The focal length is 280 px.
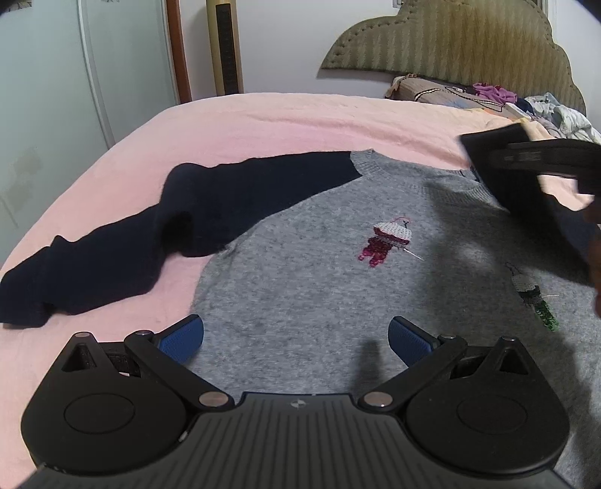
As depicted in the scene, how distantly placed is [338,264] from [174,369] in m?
0.151

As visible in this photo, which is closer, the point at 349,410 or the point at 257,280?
the point at 349,410

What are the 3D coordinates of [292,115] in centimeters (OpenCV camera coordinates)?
(-0.6, -25.5, 47.7)

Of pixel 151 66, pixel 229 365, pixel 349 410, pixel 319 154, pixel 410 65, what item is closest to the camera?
pixel 349 410

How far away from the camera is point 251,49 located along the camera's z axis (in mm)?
1121

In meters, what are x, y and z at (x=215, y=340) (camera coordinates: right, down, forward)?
(-0.048, 0.052, 0.156)

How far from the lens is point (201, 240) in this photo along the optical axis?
0.220m

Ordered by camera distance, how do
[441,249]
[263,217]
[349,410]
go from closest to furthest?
[349,410]
[441,249]
[263,217]

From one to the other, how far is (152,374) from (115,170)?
1.370ft

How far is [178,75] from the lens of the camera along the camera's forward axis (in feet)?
3.806

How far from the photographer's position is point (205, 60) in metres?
1.150

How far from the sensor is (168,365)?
73 millimetres

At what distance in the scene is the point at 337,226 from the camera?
23.4 cm

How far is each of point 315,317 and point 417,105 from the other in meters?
0.648

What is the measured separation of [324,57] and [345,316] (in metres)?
1.417

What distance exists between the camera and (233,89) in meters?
1.090

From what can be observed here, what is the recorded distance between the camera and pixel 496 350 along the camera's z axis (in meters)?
0.074

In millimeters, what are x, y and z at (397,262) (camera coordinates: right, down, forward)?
(77, 7, 204)

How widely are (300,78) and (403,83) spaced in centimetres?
51.6

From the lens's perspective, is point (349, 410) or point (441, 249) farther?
point (441, 249)

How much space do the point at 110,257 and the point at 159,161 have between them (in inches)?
8.82

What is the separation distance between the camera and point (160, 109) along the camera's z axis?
43.43 inches

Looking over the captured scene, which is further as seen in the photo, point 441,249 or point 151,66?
point 151,66
